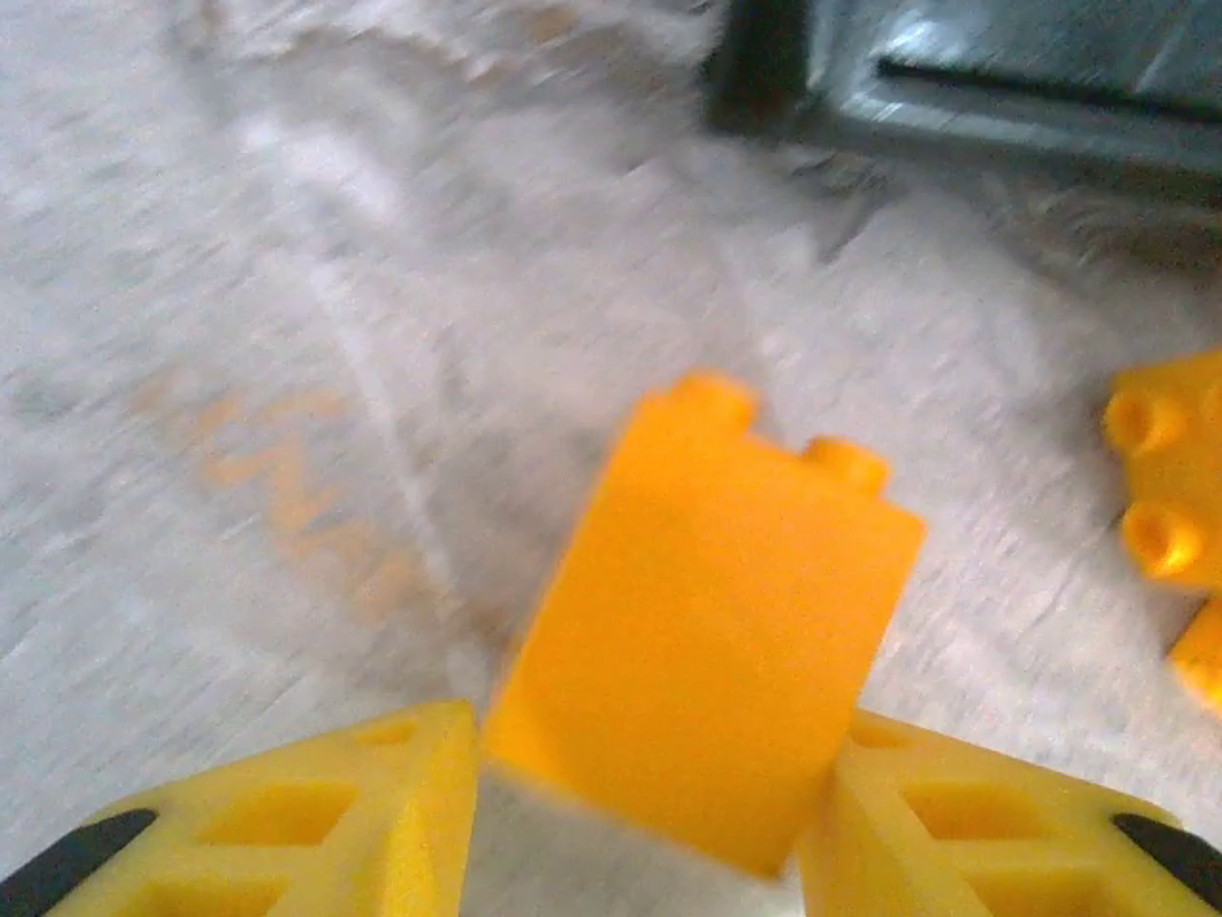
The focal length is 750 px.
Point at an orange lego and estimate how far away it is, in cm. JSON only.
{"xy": [680, 688], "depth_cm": 7.2}
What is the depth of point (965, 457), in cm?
10.8
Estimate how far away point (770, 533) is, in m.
0.072
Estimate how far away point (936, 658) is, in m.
0.106
